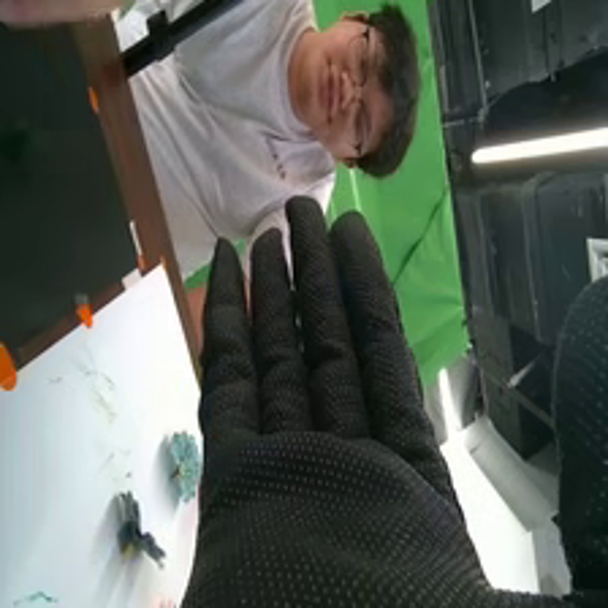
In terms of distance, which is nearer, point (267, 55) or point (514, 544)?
point (267, 55)

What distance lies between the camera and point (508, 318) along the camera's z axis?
224.8 cm

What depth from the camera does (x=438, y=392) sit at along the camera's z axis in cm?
302.5

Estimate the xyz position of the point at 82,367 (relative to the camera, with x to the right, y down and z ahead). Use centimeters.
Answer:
(-17.5, 2.9, 23.8)

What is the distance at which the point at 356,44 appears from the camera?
0.598 meters

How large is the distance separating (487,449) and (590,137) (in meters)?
1.866

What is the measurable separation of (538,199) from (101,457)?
7.622ft

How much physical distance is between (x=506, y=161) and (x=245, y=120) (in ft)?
6.524

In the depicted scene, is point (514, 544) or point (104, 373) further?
point (514, 544)

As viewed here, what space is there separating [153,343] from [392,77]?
1.635ft

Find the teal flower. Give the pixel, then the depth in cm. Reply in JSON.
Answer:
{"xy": [185, 465], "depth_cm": 32.7}

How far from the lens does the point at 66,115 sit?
28.2 cm

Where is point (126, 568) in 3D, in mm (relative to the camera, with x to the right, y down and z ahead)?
(-139, 116, 235)

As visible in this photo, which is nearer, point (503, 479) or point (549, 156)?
point (549, 156)

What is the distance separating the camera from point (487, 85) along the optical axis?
7.093ft

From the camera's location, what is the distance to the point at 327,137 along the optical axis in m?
0.656

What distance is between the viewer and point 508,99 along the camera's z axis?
2030mm

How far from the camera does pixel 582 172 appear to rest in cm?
164.3
